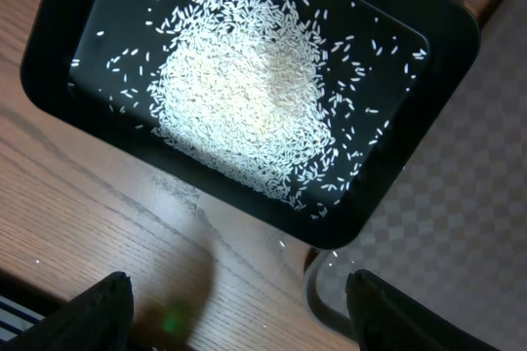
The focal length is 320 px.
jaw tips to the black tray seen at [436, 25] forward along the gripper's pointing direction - 17.5 cm
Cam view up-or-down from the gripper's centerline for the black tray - Up
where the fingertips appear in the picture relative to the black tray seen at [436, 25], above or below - Below
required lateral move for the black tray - Right
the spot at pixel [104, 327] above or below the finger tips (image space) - Below
